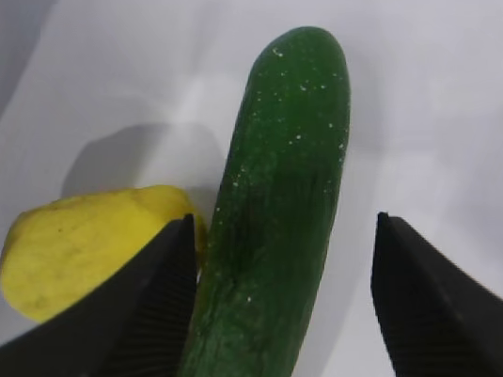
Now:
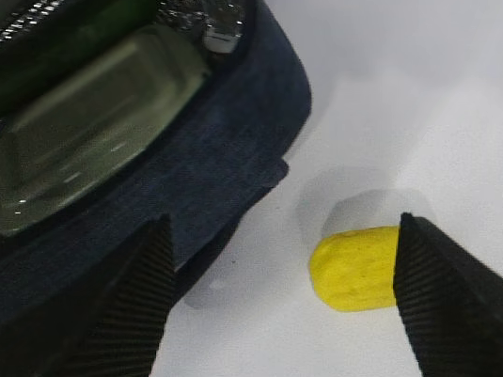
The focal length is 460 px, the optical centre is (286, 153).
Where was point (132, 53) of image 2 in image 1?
out of view
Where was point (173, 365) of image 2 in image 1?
out of view
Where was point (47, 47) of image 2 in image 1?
out of view
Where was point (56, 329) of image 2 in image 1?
on the gripper
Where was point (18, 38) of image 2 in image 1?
out of view
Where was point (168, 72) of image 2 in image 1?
out of view
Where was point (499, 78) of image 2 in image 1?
out of view
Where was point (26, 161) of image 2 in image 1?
out of view
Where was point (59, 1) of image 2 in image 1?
out of view
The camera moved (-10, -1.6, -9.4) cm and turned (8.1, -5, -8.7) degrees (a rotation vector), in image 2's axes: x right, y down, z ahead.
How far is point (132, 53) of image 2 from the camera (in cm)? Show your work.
In image 1: out of view, so can't triangulate
Depth ~ 27.4 cm
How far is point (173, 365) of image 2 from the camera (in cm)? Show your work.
In image 1: out of view, so can't triangulate
Depth ~ 28.7 cm
